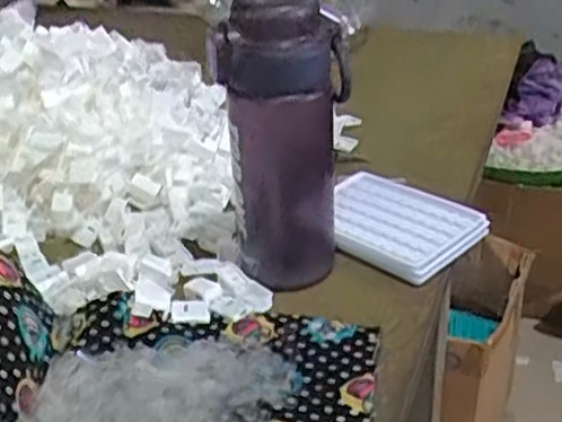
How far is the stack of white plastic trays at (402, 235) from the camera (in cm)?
62.5
